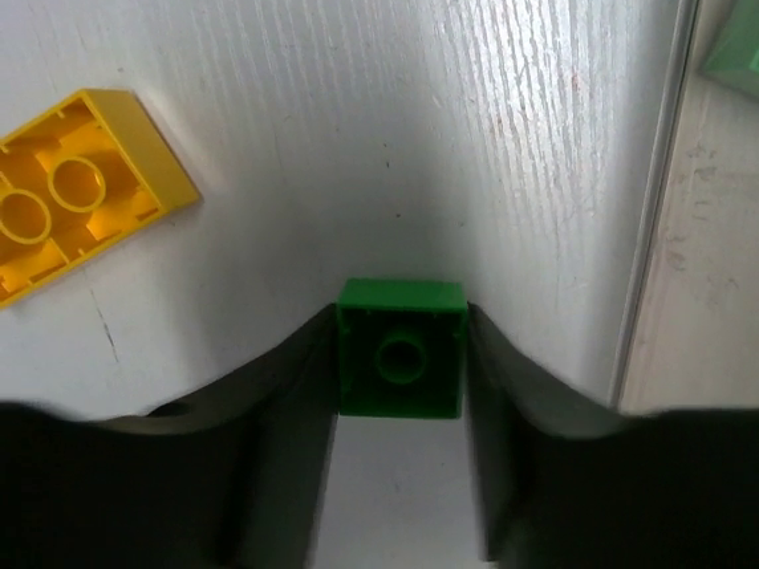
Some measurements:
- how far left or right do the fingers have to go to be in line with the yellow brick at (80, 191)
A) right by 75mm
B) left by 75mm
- B
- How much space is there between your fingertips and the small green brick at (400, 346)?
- 18mm.
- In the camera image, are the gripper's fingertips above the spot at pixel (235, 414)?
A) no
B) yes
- B
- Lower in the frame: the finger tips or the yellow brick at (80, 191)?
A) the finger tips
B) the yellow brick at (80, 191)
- A
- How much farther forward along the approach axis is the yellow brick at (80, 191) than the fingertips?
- 7mm.
